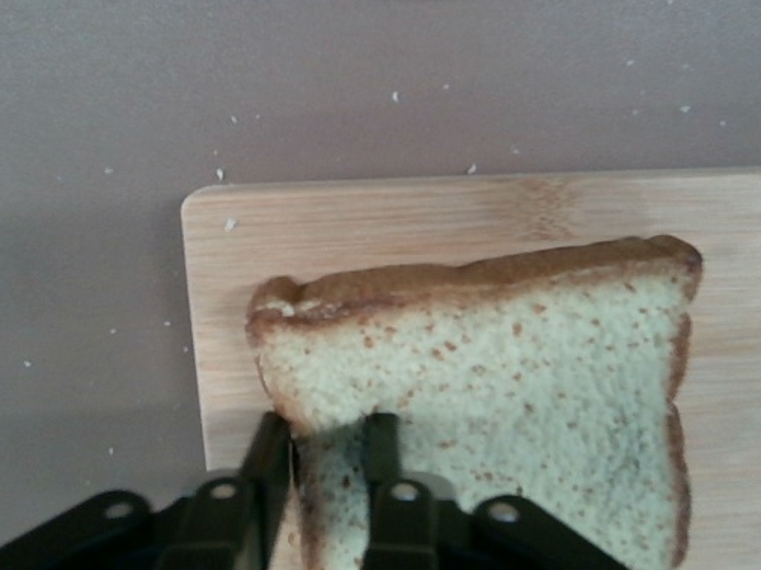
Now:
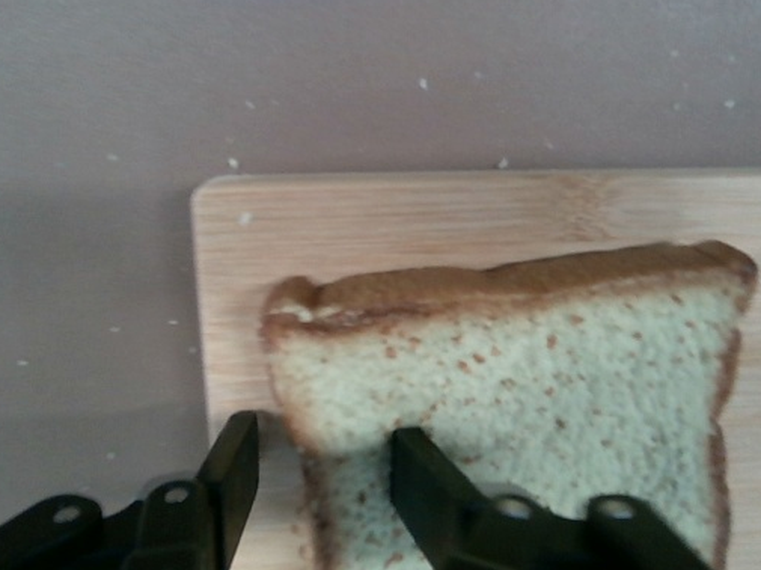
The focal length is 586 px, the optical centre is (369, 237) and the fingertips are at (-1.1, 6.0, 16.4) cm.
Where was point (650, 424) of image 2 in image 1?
[611, 406]
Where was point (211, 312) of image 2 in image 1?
[201, 313]
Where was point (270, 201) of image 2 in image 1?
[253, 208]
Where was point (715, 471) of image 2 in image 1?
[673, 449]
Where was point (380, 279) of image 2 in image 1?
[358, 276]
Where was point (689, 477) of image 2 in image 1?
[650, 456]
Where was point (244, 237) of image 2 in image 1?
[230, 242]
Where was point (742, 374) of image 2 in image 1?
[701, 361]
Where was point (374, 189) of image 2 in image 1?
[349, 195]
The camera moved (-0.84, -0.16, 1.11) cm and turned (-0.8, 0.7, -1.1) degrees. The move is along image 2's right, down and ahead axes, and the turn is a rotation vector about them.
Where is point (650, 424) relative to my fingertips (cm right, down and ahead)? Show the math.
Match in image 1: (611, 406)
Lens distortion: small
Without the rotation = (611, 406) rotated by (0.8, -0.7, 1.1) degrees = (599, 401)
Parallax in x = 599 − 650 = -51 px
Pixels from centre = 599 − 369 = 230 px
Depth = (focal length × move right − pixels from centre × move ahead) / parallax = (586 × (-0.84) − 230 × 1.11) / (-51) = (-492.24 − 255.3) / (-51) = -747.54 / (-51) = 14.7 cm
Right of the camera = (x − centre x) × depth / focal length = (650 − 369) × 14.7 / 586 = 7.0 cm
Down from the camera = (y − centre y) × depth / focal length = (424 − 237) × 14.7 / 586 = 4.7 cm
Offset = (right, down, depth) − fingertips = (7.0, 4.7, 14.7) − (-1.1, 6.0, 16.4) = (8.1, -1.3, -1.7) cm
Between the fingers? no
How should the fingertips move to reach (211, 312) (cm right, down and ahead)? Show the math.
Match in image 1: (201, 313)
Lens distortion: small
Without the rotation = (201, 313) rotated by (0.8, -0.7, 1.1) degrees = (192, 302)
Parallax in x = 192 − 211 = -19 px
Pixels from centre = 192 − 369 = -177 px
Depth = (focal length × move right − pixels from centre × move ahead) / parallax = (586 × (-0.84) − (-177) × 1.11) / (-19) = (-492.24 − (-196.47)) / (-19) = -295.77 / (-19) = 15.6 cm
Right of the camera = (x − centre x) × depth / focal length = (211 − 369) × 15.6 / 586 = -4.2 cm
Down from the camera = (y − centre y) × depth / focal length = (312 − 237) × 15.6 / 586 = 2.0 cm
Offset = (right, down, depth) − fingertips = (-4.2, 2.0, 15.6) − (-1.1, 6.0, 16.4) = (-3.1, -4.0, -0.8) cm
Between the fingers? no
